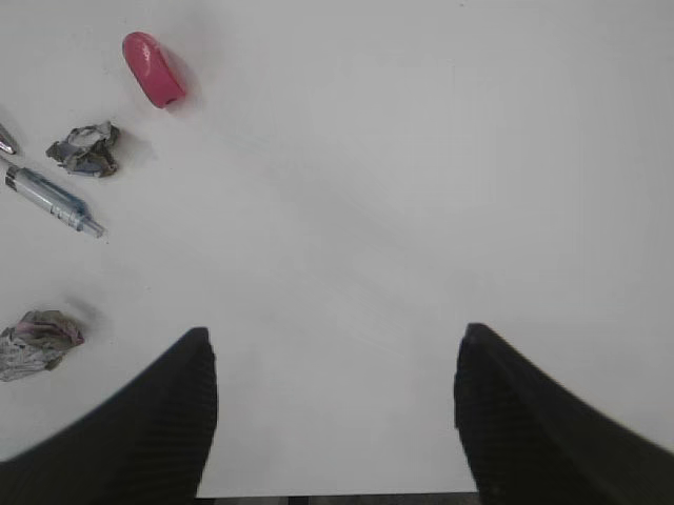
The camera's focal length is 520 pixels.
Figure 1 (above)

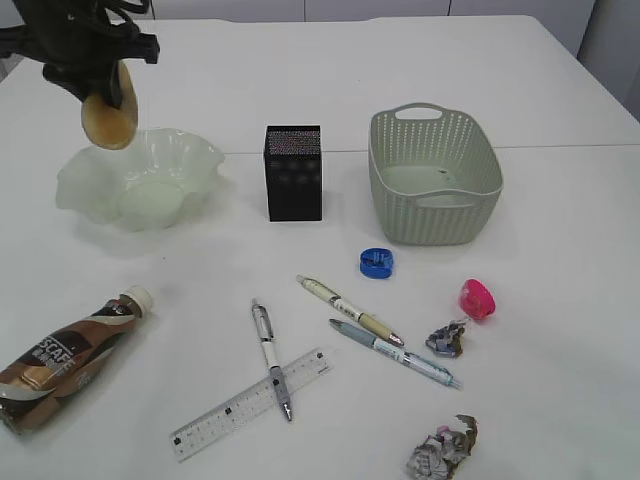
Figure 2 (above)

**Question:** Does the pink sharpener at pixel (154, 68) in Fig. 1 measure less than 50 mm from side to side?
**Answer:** Yes

